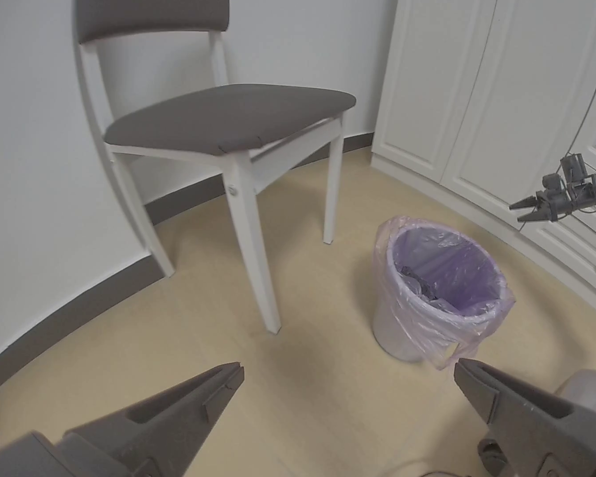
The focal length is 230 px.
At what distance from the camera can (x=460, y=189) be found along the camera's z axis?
794mm

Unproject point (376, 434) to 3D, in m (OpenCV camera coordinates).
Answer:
(0.135, 0.375, 0.331)

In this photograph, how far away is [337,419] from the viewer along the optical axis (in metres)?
0.362

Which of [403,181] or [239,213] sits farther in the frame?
[403,181]

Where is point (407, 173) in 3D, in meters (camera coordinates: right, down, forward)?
(0.513, -0.322, 1.005)

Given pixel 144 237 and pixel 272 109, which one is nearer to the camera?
pixel 272 109

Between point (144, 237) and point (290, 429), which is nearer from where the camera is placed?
point (290, 429)

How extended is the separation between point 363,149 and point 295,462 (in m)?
1.491

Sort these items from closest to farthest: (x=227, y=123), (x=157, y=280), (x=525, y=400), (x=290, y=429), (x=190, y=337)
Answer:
1. (x=525, y=400)
2. (x=227, y=123)
3. (x=290, y=429)
4. (x=190, y=337)
5. (x=157, y=280)

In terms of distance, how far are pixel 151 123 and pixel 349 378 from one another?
56.8 centimetres

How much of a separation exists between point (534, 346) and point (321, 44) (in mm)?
1348

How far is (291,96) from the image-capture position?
38.3 centimetres

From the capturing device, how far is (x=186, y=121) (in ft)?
0.887

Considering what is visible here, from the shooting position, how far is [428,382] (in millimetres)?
391

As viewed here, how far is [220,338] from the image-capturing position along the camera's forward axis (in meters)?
0.504

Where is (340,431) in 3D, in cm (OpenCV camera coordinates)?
(6.4, 36.4, 34.5)

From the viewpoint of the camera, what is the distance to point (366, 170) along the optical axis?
1.127 meters

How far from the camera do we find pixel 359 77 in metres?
1.028

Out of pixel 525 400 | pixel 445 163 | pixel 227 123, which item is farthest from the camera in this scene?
pixel 445 163

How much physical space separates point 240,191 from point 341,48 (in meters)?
1.046

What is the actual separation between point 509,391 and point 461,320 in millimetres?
281

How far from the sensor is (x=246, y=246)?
33.0 cm

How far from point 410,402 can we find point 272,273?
0.472 meters
